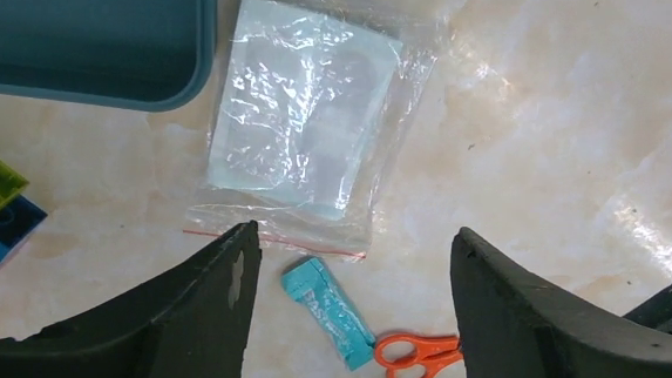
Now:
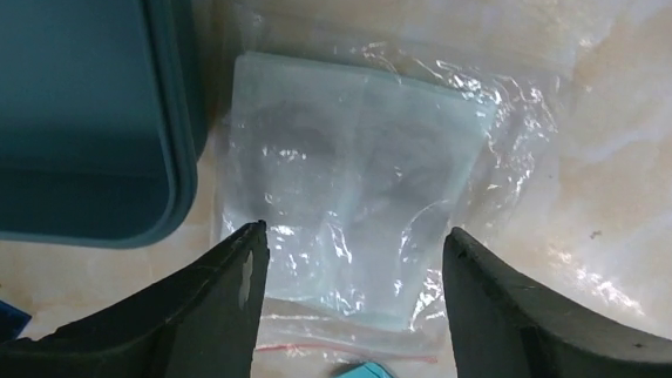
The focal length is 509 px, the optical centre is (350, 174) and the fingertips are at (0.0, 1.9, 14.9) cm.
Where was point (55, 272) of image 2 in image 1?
[78, 171]
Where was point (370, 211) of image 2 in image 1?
[320, 117]
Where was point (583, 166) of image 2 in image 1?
[459, 92]
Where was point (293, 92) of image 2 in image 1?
[277, 23]
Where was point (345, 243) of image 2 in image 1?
[301, 143]
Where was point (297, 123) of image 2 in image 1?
[277, 46]
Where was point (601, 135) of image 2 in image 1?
[469, 70]
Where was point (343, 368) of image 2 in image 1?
[292, 263]
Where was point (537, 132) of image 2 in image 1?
[429, 65]
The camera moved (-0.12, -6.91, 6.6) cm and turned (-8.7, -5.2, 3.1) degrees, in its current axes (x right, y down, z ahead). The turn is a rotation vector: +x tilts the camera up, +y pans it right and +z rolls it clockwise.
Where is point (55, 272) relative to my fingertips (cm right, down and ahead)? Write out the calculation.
Same point in image 1: (78, 171)
Lens distortion: small
Without the rotation = (78, 171) rotated by (8.7, 5.2, -3.1) degrees = (131, 108)
Disparity in y = 108 − 272 = -164 px
Pixels from centre = 108 − 174 = -66 px
Depth = (focal length × move down − pixels from centre × move ahead) ÷ disparity = (509 × (-6.91) − (-66) × 6.6) ÷ (-164) = (-3517.19 − (-435.6)) ÷ (-164) = -3081.59 ÷ (-164) = 18.8 cm
Right of the camera = (x − centre x) × depth ÷ focal length = (55 − 350) × 18.8 ÷ 509 = -10.9 cm
Down from the camera = (y − centre y) × depth ÷ focal length = (272 − 174) × 18.8 ÷ 509 = 3.6 cm
Offset = (right, down, depth) − fingertips = (-10.9, 3.6, 18.8) − (0.0, 1.9, 14.9) = (-10.9, 1.7, 3.9) cm
Would the fingertips close on that exact spot? no
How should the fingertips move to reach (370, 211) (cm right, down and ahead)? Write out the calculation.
Same point in image 1: (320, 117)
Lens distortion: small
Without the rotation = (320, 117) rotated by (8.7, 5.2, -3.1) degrees = (361, 37)
Disparity in y = 37 − 211 = -174 px
Pixels from centre = 37 − 174 = -137 px
Depth = (focal length × move down − pixels from centre × move ahead) ÷ disparity = (509 × (-6.91) − (-137) × 6.6) ÷ (-174) = (-3517.19 − (-904.2)) ÷ (-174) = -2612.99 ÷ (-174) = 15.0 cm
Right of the camera = (x − centre x) × depth ÷ focal length = (370 − 350) × 15.0 ÷ 509 = 0.6 cm
Down from the camera = (y − centre y) × depth ÷ focal length = (211 − 174) × 15.0 ÷ 509 = 1.1 cm
Offset = (right, down, depth) − fingertips = (0.6, 1.1, 15.0) − (0.0, 1.9, 14.9) = (0.6, -0.8, 0.1) cm
Would the fingertips close on that exact spot? maybe
